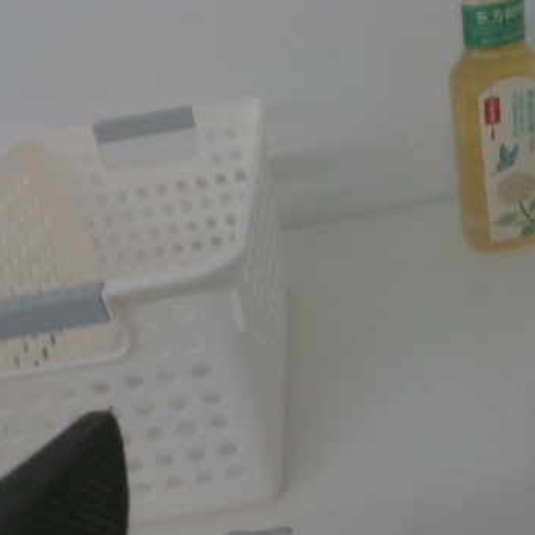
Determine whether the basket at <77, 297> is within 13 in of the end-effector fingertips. yes
